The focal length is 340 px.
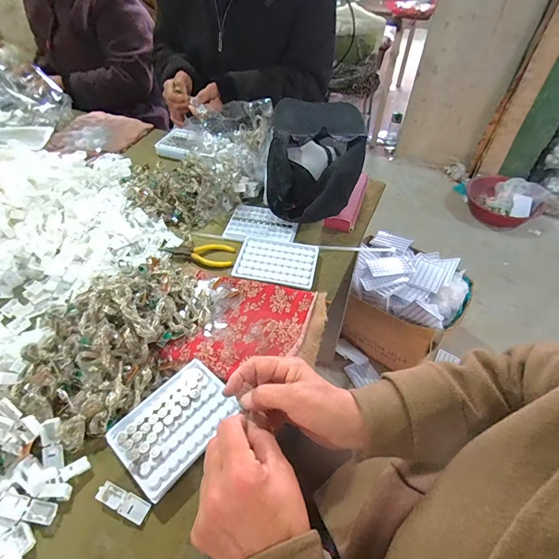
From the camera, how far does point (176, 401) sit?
1.315 feet

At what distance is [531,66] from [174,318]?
176.1 cm

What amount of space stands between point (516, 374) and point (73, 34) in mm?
1460

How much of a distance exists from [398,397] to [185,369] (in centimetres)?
25.4

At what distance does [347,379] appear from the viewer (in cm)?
114.9

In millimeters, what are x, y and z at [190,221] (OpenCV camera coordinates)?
(-165, -109, 640)

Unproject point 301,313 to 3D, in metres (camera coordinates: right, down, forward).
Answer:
(0.031, 0.049, 0.492)

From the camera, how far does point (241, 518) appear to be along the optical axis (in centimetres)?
24.6

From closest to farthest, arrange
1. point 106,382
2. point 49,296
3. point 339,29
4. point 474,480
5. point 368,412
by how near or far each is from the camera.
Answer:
point 474,480, point 368,412, point 106,382, point 49,296, point 339,29

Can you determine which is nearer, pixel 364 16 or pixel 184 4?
pixel 184 4

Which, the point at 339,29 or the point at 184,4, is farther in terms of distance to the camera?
the point at 339,29

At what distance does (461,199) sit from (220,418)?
1.851 meters

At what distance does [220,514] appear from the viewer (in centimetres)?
24.9

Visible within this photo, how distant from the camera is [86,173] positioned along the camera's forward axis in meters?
0.702

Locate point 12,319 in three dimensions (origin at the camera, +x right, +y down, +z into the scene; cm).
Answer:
(-38.8, 5.8, 49.9)

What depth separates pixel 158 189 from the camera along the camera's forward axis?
0.653 meters

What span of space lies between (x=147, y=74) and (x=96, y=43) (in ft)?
0.644

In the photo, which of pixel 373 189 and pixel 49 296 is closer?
pixel 49 296

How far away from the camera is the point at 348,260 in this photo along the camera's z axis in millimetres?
587

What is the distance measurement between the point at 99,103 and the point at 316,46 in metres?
0.750

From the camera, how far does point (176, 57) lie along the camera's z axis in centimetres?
94.3

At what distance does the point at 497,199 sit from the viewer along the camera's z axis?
1.678 metres

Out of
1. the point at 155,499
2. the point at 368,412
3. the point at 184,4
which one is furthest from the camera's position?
the point at 184,4
